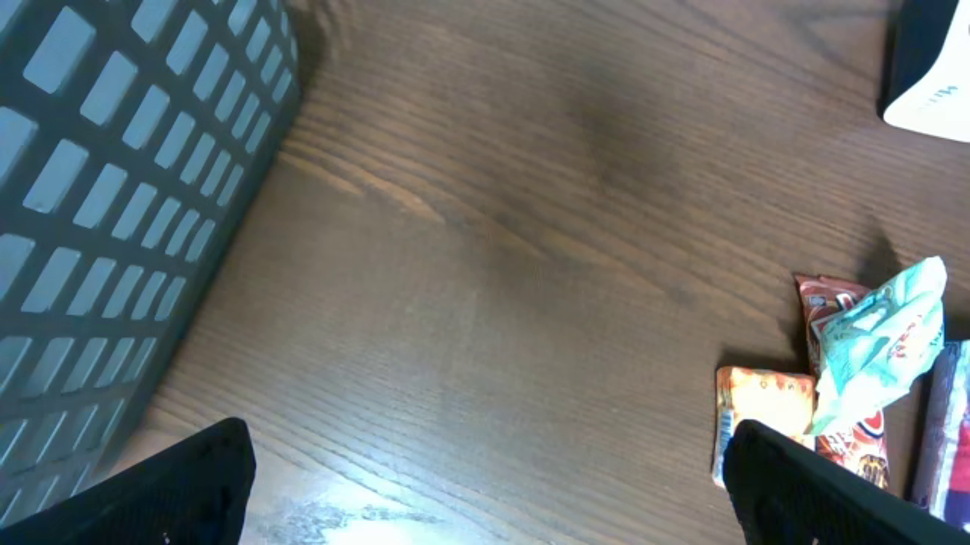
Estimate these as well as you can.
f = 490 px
> What's the distance from my viewpoint to the pale green packet? Use metres. Roughly is fine. Digits only.
0.29
> For alignment with the pale green packet, would you move the gripper left or right?
right
